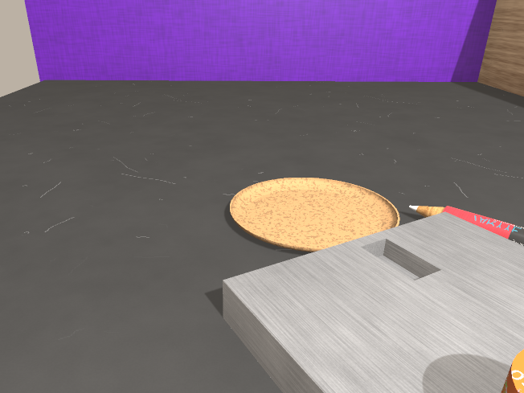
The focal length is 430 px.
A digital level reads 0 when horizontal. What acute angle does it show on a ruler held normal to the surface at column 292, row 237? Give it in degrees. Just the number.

90

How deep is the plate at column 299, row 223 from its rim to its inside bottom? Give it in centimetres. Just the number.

0.7

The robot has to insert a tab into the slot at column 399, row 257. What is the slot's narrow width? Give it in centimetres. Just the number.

2.2

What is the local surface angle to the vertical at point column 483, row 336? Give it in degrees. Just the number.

90

